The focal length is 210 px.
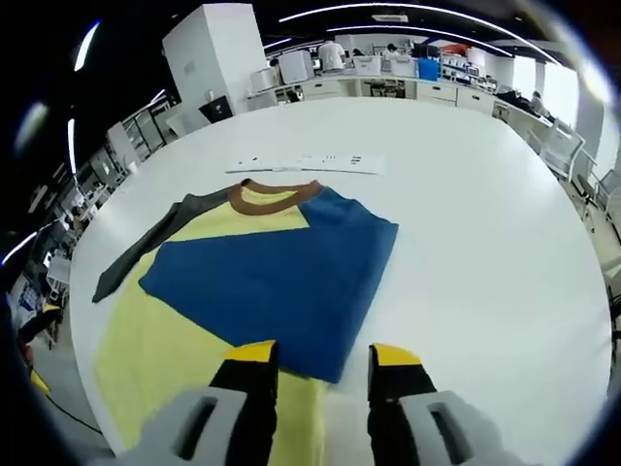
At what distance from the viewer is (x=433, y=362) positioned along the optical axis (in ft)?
0.37

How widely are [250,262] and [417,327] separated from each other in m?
0.16

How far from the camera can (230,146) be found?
1.579 feet

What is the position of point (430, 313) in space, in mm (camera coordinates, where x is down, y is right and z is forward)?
(50, 86, 137)

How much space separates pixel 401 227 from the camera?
19.5 centimetres

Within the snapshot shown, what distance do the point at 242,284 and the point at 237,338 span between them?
0.05 m

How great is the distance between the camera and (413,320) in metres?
0.14

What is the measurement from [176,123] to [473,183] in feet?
6.56

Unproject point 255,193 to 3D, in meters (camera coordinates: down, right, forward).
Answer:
(-0.078, -0.092, 0.273)

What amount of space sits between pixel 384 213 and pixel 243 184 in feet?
0.72

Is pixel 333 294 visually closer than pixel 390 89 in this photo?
Yes

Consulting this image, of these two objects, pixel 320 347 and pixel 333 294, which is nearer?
pixel 320 347

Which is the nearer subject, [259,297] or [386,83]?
[259,297]

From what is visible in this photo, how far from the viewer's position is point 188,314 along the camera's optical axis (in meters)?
0.16

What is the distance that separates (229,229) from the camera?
23.3 centimetres

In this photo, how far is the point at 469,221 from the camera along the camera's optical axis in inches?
7.19

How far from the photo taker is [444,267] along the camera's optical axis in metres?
0.16

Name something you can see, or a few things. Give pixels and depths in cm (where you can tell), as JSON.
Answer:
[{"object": "white marked strip", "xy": [302, 162], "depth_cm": 31.6}, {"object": "white pillar", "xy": [209, 49]}]
